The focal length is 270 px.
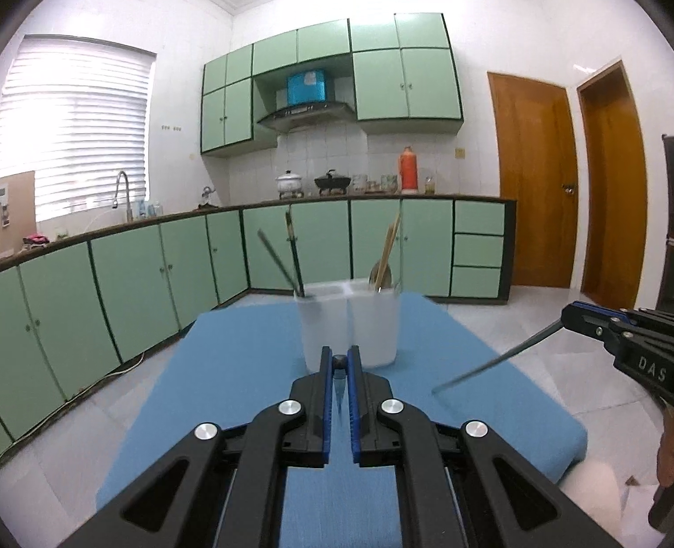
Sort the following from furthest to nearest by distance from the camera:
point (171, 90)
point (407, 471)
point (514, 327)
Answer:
point (171, 90) > point (514, 327) > point (407, 471)

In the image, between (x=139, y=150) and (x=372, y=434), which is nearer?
(x=372, y=434)

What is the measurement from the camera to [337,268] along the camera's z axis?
2027 mm

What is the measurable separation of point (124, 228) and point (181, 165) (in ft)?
3.897

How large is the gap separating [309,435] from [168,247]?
1698mm

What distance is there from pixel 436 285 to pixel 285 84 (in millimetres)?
2264

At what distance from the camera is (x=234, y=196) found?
2704 mm

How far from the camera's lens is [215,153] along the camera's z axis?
7.570 feet

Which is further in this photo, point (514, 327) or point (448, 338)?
point (514, 327)

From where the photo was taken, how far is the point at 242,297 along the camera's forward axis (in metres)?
2.225

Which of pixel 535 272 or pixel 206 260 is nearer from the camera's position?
pixel 206 260

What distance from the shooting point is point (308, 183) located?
2440 millimetres

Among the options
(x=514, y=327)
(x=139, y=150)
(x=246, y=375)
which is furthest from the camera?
(x=139, y=150)

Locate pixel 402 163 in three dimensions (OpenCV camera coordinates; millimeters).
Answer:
(450, -765, 1732)

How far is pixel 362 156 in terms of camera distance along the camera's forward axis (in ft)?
7.329

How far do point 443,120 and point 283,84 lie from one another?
1.540 m

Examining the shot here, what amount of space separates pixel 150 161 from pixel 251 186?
3.714 feet

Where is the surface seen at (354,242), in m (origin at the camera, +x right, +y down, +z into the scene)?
(0.123, -0.224, 1.930)

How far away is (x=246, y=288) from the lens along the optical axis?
7.458 feet

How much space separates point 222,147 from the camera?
7.019 ft

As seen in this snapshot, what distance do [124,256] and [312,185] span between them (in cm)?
174.9

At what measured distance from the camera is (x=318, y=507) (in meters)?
0.175

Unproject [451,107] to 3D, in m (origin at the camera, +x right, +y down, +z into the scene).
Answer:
(0.801, -1.184, 1.531)
